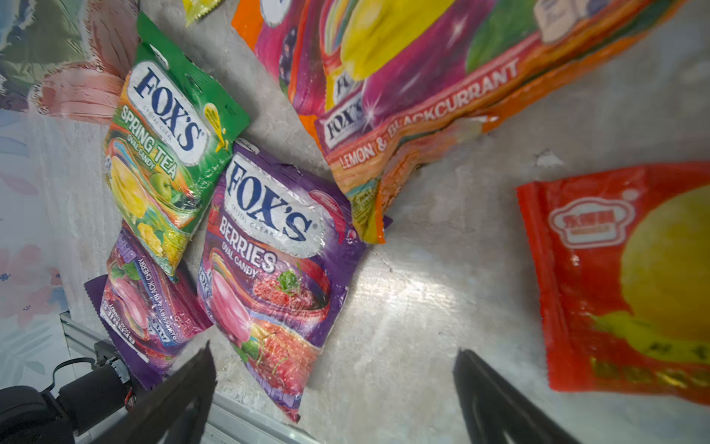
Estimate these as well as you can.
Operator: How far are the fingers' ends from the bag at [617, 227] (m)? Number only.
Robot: 0.110
